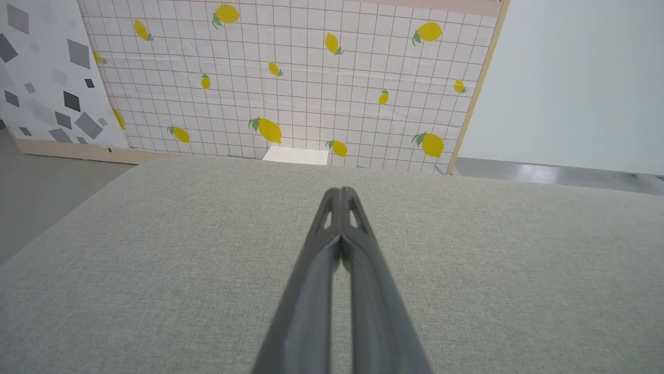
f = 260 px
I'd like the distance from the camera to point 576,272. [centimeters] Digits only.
25.0
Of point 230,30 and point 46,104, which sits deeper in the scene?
point 46,104
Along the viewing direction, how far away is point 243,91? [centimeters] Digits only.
85.1
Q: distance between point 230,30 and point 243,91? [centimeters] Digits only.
18.2
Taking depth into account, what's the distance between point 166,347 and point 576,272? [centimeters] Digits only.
38.4
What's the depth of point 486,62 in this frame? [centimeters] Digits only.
75.9
